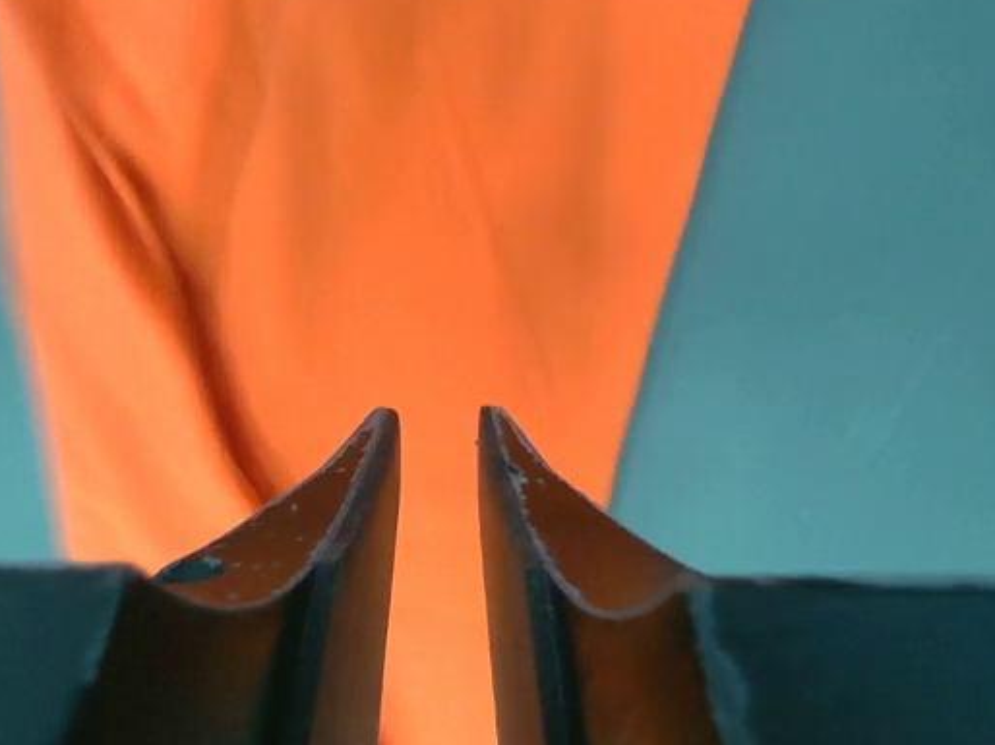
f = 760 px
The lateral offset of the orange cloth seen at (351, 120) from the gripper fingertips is 2.4 cm to the left.
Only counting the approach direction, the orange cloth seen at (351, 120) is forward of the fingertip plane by 8.9 cm.
